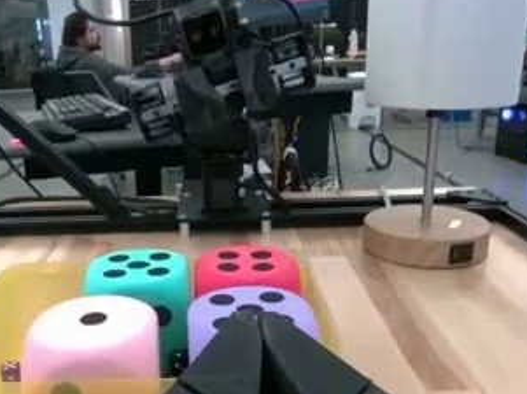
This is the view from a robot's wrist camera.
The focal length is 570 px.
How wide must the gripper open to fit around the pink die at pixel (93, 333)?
77 millimetres

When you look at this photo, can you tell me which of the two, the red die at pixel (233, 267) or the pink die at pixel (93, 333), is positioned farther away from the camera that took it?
the red die

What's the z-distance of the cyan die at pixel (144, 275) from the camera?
416 millimetres

